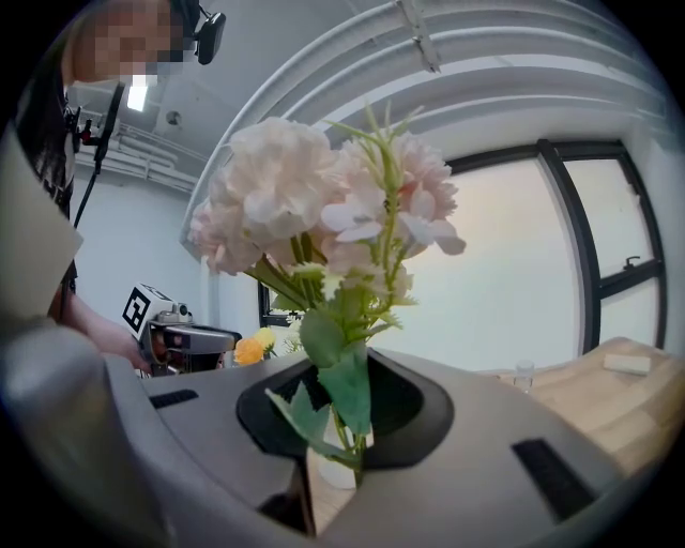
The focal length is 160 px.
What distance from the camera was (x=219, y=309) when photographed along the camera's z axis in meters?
1.861

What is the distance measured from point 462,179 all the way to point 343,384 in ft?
3.962

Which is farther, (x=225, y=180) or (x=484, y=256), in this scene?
(x=484, y=256)

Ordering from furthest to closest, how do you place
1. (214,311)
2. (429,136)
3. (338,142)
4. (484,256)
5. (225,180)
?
(214,311), (338,142), (484,256), (429,136), (225,180)

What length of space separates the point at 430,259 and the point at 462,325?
1.399 ft

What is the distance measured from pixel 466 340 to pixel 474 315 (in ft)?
0.505

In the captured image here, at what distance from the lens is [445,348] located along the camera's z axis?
801mm

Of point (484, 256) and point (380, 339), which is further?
point (380, 339)

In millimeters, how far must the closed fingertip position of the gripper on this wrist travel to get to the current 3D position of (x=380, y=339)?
1043

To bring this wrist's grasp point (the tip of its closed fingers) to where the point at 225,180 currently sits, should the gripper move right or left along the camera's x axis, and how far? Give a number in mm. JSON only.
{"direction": "left", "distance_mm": 51}

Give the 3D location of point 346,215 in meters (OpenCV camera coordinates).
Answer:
(0.001, -0.024, 0.067)

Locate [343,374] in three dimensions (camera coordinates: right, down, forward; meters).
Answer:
(-0.001, 0.054, 0.077)

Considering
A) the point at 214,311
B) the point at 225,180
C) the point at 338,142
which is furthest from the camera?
the point at 214,311

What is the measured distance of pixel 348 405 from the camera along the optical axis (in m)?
0.077

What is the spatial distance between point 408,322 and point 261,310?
5.119ft

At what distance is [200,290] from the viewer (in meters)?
1.782

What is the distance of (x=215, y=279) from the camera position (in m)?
1.923

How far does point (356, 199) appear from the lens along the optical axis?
0.069m

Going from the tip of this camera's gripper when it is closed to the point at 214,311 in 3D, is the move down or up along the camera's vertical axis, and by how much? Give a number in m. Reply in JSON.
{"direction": "down", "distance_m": 0.510}

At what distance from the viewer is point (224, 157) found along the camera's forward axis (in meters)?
0.818

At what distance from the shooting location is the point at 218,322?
6.170ft

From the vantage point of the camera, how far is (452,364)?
2.524 ft

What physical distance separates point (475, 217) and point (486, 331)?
0.641 meters

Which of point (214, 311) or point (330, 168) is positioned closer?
point (330, 168)

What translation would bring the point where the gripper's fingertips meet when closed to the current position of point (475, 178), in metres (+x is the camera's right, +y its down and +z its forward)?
(0.813, -0.624, 0.642)

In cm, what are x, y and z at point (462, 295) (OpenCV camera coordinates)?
(66.0, 13.9, 78.0)

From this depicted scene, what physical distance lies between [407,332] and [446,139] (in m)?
1.126
